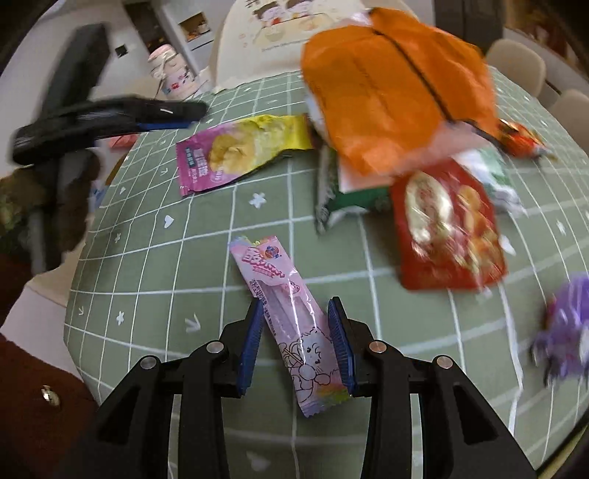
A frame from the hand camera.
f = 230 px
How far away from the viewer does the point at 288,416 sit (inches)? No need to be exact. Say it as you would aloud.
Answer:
Four inches.
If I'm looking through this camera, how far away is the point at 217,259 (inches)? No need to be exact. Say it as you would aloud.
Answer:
Seven inches.
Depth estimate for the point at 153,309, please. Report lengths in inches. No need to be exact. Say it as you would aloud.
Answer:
Seven inches.
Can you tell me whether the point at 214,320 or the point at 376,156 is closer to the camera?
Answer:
The point at 376,156.
